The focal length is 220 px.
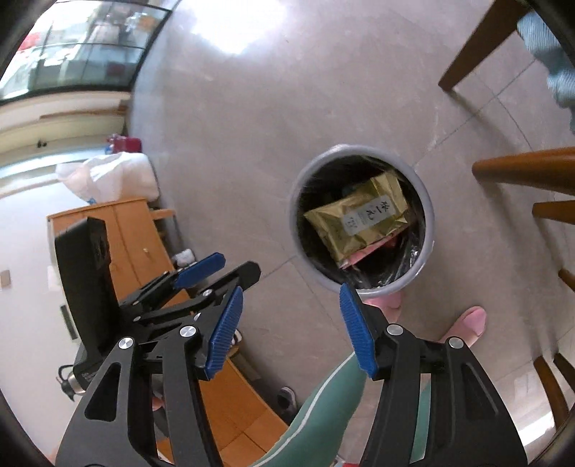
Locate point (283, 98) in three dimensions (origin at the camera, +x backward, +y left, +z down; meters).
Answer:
(-0.580, 0.025, -0.406)

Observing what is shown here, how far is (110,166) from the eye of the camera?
0.840 meters

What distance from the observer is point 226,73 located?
2.238 ft

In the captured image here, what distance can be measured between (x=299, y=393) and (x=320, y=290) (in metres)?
0.606

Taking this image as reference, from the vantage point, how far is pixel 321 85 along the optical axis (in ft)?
1.676

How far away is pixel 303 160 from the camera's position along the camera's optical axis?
1.947ft

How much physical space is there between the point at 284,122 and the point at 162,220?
933 millimetres

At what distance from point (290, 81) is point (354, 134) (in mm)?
272

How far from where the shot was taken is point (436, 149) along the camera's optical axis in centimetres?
40.2

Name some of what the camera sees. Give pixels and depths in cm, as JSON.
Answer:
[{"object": "orange wooden cabinet", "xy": [133, 230], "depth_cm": 78.4}, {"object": "white bag", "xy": [108, 176], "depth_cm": 82.0}]

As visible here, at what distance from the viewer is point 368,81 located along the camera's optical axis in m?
0.442

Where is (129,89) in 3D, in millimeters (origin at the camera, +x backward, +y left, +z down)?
(-1302, 1520, -1340)

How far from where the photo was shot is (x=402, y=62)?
0.377 meters

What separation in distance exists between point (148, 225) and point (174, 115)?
580 millimetres

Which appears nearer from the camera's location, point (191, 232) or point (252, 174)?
point (252, 174)

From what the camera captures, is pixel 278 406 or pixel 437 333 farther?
pixel 278 406

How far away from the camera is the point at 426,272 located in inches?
18.64

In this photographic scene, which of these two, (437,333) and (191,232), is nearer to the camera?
(437,333)
